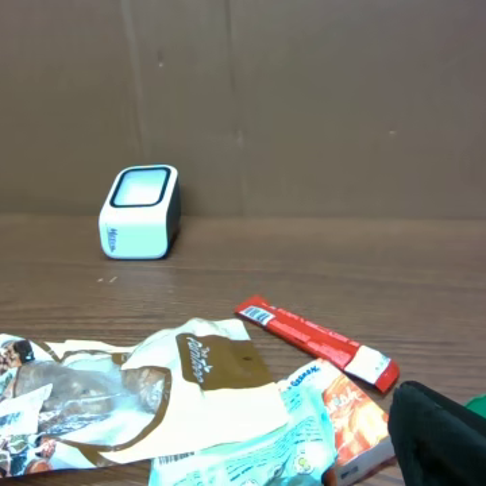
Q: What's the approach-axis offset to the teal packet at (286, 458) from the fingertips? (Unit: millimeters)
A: 98 mm
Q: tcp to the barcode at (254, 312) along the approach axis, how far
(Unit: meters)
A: 0.285 m
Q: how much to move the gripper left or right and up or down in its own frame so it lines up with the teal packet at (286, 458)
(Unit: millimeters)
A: right by 57 mm, down by 138 mm
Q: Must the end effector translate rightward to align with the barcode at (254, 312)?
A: yes
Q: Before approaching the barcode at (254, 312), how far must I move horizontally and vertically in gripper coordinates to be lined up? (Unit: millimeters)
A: right by 67 mm, down by 167 mm
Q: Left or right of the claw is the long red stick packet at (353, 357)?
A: right
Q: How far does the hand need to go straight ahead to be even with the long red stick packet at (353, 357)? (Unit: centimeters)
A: 20.4 cm
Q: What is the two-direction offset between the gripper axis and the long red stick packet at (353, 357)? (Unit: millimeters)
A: right by 133 mm, down by 154 mm
